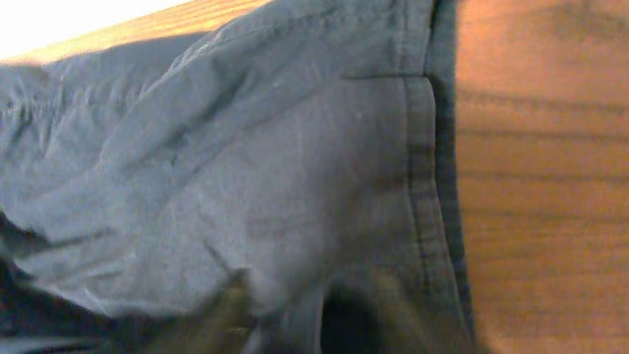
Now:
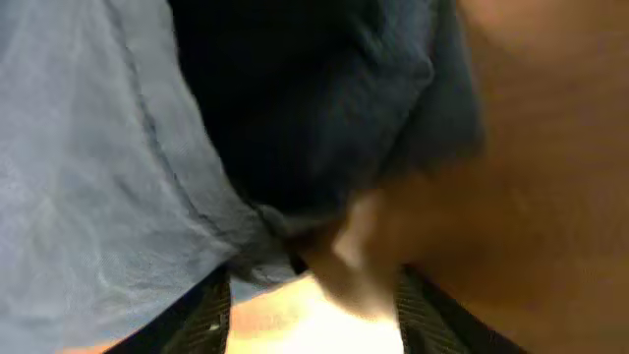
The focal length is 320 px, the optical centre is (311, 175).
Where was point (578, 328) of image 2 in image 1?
out of view
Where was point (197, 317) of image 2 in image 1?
on the gripper
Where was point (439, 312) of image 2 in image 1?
on the gripper
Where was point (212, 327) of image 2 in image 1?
on the gripper
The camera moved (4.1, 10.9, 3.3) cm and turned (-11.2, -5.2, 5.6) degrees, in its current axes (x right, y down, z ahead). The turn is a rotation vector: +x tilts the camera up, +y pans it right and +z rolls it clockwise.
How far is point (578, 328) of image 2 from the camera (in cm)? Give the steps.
Match in image 1: out of view, so can't triangulate
Depth ≈ 7.8 cm
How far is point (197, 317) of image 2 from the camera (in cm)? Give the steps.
Match in image 1: it moves with the camera, so can't triangulate
Depth ≈ 6.8 cm
